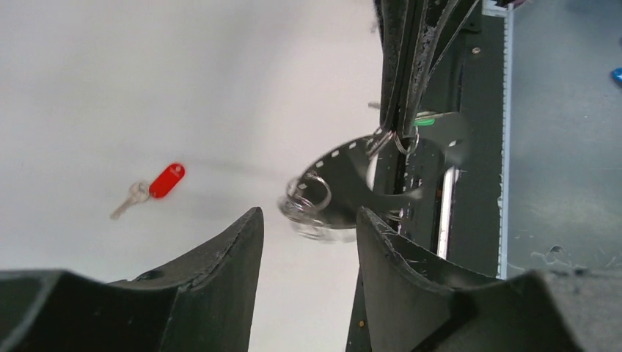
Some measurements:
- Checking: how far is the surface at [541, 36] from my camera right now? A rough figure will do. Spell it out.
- eighteen inches
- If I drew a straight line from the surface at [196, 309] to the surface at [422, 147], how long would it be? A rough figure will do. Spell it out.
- fifteen inches
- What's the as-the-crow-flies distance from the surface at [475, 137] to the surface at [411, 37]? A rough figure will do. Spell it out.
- thirteen inches
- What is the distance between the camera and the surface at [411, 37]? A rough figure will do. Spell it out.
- four inches
